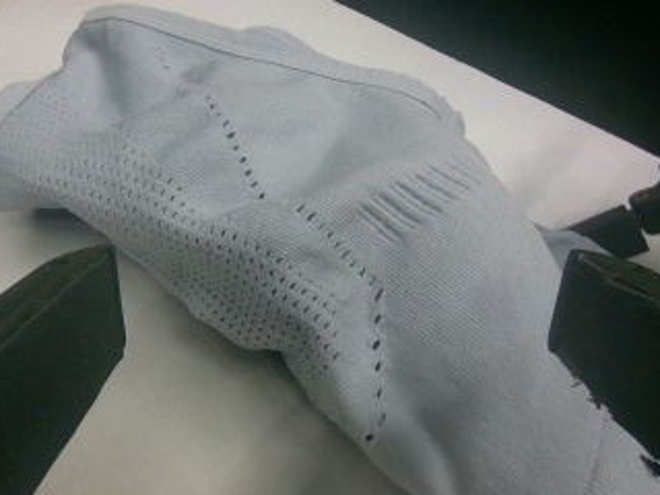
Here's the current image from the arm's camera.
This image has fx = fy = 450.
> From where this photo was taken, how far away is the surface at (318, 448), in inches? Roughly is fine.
Its depth is about 6 inches.
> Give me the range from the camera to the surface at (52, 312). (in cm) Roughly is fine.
Around 6 centimeters.
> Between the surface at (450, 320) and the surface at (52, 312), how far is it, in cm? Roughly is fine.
approx 10 centimeters
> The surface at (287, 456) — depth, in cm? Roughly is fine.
The depth is 14 centimeters.
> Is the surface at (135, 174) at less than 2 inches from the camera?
no
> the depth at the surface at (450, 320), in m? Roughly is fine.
Approximately 0.13 meters.
